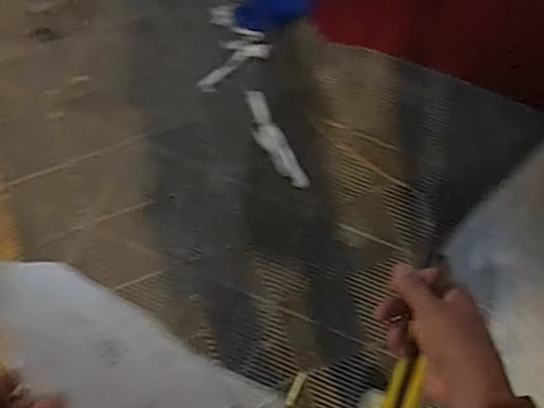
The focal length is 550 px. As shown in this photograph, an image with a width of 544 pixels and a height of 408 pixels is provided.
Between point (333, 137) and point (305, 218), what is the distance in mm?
247

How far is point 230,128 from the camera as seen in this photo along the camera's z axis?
1617mm

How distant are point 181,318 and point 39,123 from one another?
73.4 cm

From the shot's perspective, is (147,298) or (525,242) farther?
(147,298)

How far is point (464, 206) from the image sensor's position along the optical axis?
149.7cm

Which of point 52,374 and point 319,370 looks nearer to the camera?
point 52,374

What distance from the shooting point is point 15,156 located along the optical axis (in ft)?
5.440

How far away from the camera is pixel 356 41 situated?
1.637 metres

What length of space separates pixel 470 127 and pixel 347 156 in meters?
0.339

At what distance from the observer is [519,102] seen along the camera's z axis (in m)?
1.416

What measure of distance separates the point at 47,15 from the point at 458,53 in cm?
116.1

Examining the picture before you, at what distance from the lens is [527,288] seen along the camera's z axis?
861 mm

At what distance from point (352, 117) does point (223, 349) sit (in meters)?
0.740

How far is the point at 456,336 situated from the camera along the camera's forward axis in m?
0.432

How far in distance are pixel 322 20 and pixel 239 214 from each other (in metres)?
0.633

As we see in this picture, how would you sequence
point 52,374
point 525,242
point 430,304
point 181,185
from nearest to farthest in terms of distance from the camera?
point 52,374, point 430,304, point 525,242, point 181,185

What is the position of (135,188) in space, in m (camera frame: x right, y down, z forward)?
(-0.379, -0.041, 1.542)

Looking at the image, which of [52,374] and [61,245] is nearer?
[52,374]

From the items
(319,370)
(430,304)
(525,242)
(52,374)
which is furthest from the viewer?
(319,370)

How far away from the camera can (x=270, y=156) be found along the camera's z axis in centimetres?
162.0

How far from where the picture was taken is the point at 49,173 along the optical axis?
1.509 metres

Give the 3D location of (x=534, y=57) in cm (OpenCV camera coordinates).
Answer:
(64.4, -35.6, 137.3)

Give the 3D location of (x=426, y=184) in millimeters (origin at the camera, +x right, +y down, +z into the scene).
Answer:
(434, -53, 1552)
